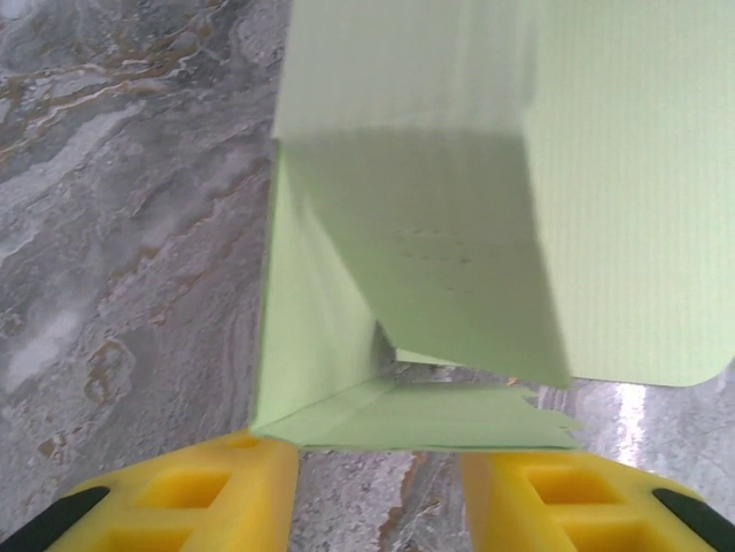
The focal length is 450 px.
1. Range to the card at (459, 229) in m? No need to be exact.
0.06 m
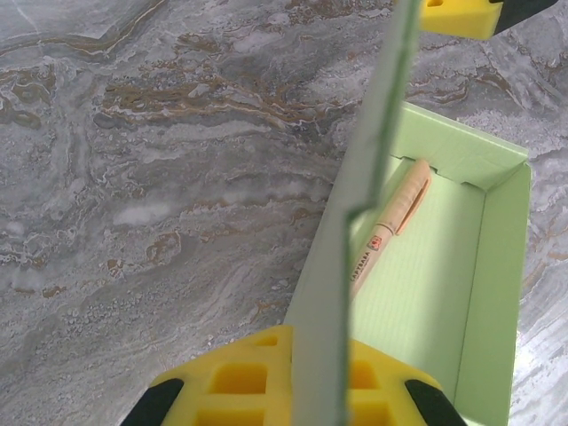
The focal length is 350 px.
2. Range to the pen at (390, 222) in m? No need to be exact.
0.21 m
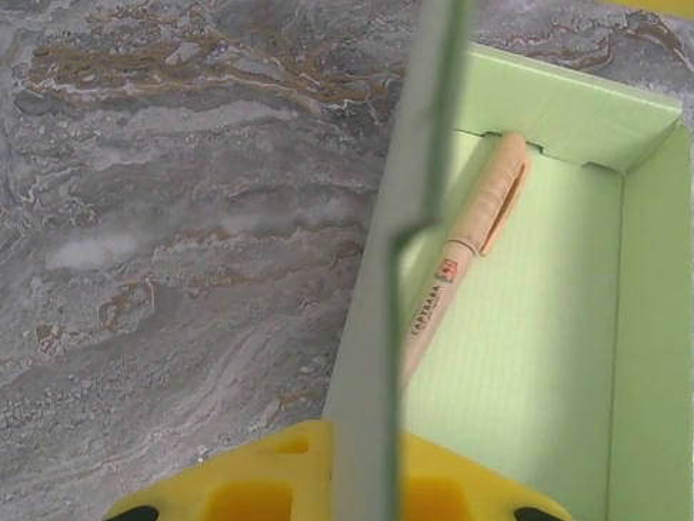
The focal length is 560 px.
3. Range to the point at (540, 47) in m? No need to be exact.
0.28 m
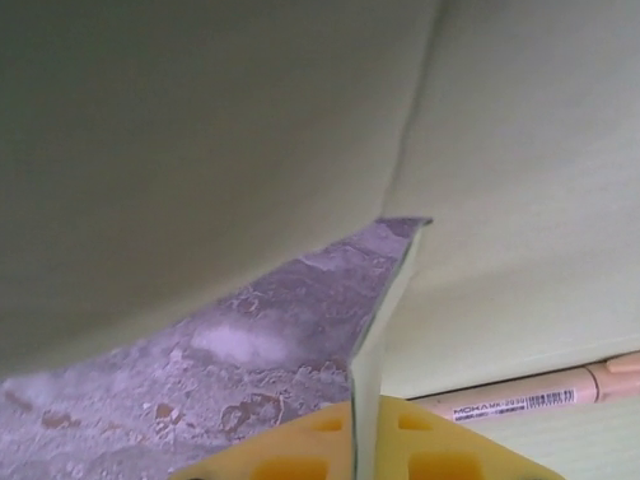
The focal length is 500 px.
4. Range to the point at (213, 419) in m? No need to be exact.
0.18 m
